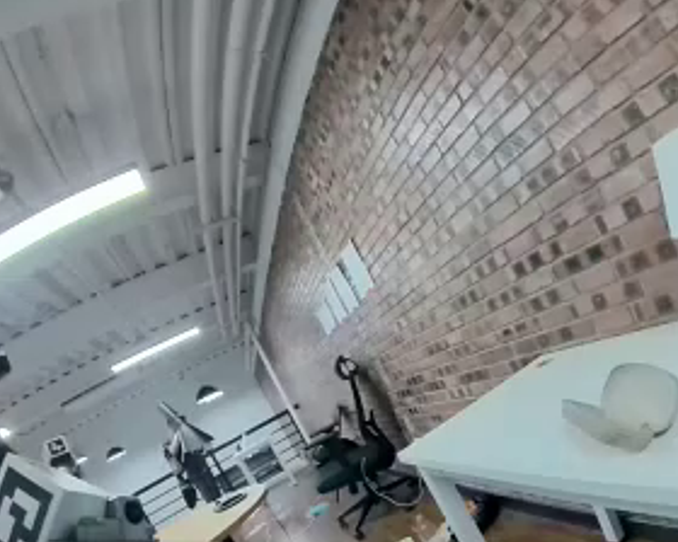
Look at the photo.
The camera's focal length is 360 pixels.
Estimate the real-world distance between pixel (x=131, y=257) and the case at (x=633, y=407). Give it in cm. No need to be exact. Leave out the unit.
416
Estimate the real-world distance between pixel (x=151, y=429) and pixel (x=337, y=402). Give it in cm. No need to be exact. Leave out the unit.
267
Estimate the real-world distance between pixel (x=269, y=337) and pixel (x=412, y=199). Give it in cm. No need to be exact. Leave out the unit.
360
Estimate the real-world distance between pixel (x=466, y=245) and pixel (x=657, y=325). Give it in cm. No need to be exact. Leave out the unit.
68
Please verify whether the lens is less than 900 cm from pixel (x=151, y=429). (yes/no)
Yes.
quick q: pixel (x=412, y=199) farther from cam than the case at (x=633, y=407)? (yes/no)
Yes.
